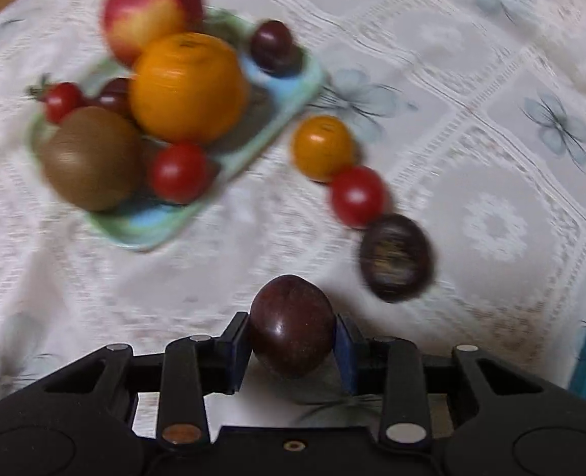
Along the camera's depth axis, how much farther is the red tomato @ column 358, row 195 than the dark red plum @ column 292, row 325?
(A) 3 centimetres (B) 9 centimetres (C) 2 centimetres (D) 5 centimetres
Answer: D
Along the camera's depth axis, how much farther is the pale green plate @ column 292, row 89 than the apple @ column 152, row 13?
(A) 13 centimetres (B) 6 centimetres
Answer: B
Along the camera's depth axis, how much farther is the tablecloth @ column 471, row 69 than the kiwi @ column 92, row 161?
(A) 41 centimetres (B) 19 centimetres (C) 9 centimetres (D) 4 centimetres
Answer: C
